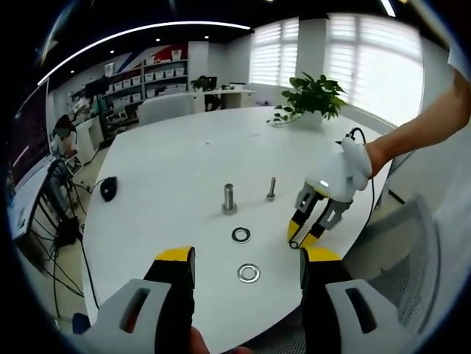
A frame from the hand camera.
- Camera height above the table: 25.7 centimeters
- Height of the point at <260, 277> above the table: 0.0 centimeters
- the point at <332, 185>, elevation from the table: 16.3 centimeters
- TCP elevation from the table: 14.1 centimeters
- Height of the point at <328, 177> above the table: 16.8 centimeters
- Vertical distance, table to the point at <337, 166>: 18.1 centimeters
